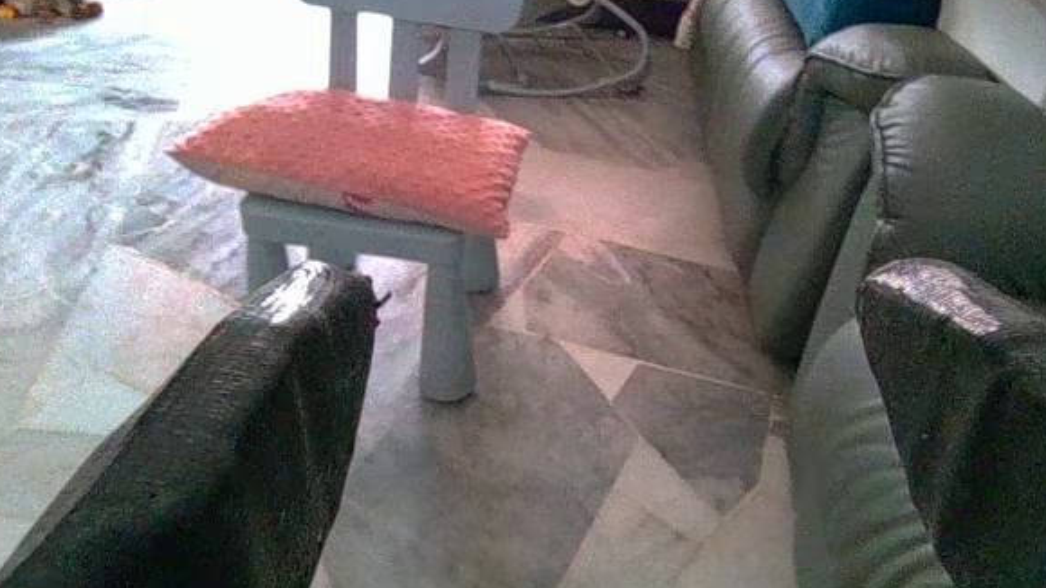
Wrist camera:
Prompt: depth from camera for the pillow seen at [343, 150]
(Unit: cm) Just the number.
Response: 91.9

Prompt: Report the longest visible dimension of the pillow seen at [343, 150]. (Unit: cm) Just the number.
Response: 40.5

